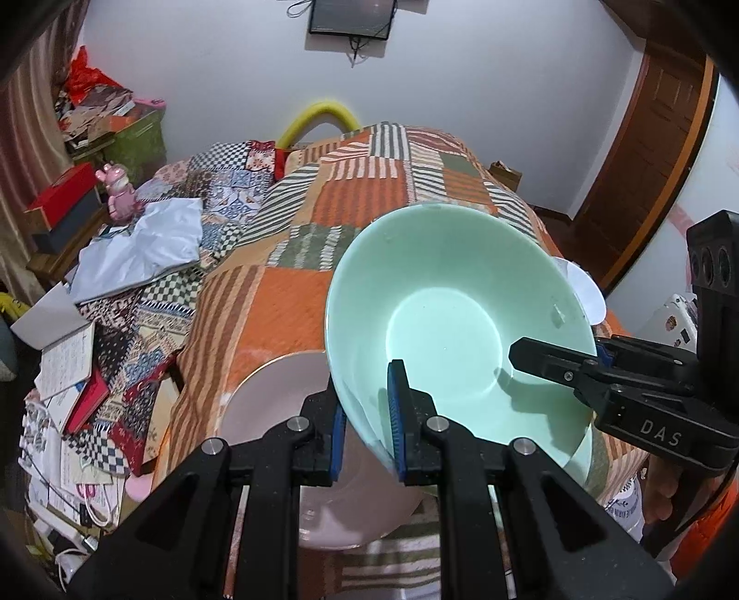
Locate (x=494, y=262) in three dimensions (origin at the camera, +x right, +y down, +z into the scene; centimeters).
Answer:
(7.6, -2.2, 16.1)

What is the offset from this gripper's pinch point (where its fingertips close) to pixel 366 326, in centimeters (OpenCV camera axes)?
(-0.2, -2.1, 0.7)

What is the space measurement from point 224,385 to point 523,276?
25.7cm

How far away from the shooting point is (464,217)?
14.9 centimetres

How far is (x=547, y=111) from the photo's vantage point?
1.318 m

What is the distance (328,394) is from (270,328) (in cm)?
21.7

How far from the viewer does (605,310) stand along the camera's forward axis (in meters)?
0.336

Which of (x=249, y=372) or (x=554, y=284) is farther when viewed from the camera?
(x=249, y=372)

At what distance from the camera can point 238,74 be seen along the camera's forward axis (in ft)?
3.377

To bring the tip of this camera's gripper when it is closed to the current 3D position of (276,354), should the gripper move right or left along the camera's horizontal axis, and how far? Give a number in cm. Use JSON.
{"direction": "left", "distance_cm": 9.3}

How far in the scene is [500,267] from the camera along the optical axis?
0.526 ft

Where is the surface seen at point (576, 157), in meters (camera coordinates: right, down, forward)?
(1.618, -1.109, 1.585)

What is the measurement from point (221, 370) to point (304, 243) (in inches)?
8.74

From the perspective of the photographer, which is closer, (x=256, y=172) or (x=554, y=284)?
(x=554, y=284)

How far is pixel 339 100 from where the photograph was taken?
1.267 meters

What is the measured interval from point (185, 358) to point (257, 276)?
0.138 meters

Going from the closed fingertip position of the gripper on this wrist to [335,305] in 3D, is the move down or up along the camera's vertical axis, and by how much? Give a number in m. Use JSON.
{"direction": "up", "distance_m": 0.032}

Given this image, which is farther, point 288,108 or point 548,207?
point 548,207

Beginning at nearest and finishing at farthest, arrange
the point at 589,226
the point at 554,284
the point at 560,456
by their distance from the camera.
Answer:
1. the point at 560,456
2. the point at 554,284
3. the point at 589,226

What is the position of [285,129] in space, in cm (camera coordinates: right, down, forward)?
(-47.7, -95.2, 134.7)

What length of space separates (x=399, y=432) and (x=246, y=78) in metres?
1.692

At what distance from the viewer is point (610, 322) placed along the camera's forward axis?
35.8 centimetres

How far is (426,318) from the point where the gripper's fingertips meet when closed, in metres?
0.051

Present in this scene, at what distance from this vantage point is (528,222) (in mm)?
604

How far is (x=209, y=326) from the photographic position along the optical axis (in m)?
0.285

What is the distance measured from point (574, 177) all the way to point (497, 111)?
0.988 meters

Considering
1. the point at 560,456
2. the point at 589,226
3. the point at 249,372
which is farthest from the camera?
the point at 589,226
